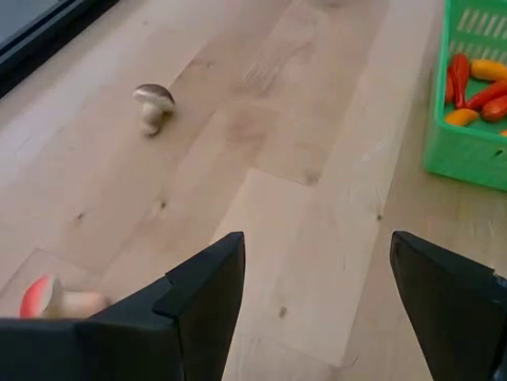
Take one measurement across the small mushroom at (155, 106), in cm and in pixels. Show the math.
Actual size ≈ 2.9 cm
Endpoints: (149, 83), (161, 125)
Apparent size = √((161 - 149)² + (125 - 83)²) = 44 px
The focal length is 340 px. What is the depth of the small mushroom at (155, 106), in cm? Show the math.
Distance from the camera = focal length · actual size / apparent size = 340 · 2.9 / 44 = 22.4 cm
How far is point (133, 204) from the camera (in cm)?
21.8
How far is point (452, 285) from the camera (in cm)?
7.4
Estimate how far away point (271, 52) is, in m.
0.304
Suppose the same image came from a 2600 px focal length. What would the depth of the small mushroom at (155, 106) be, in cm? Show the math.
Distance from the camera = focal length · actual size / apparent size = 2600 · 2.9 / 44 = 171.4 cm
